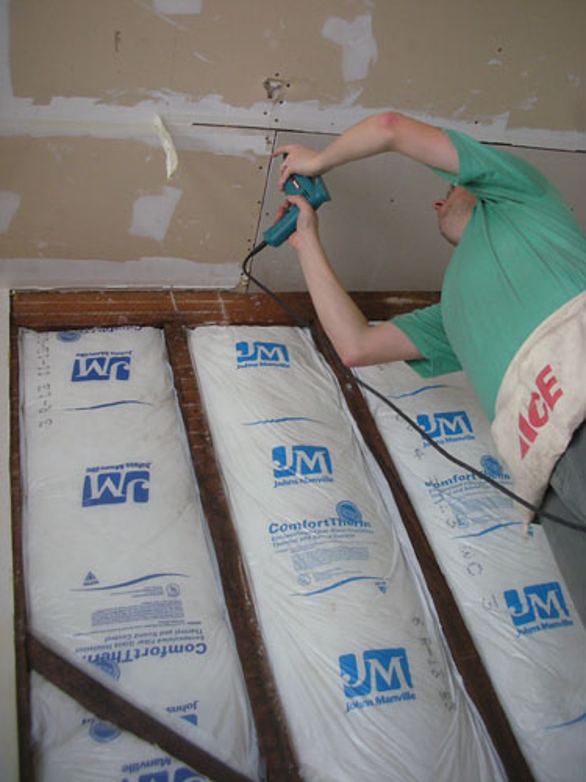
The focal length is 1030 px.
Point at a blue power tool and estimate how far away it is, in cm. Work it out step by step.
Location: (289, 216)
Edges: (271, 244), (318, 177)
Span in the image = √((318 - 271)² + (244 - 177)²) = 82 px
Real span ≈ 23.0 cm
Depth = focal length × real span / span in the image = 1030 × 23.0 / 82 = 288.9 cm
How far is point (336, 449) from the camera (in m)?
3.051
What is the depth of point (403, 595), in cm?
279.1
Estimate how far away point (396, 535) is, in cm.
296.0
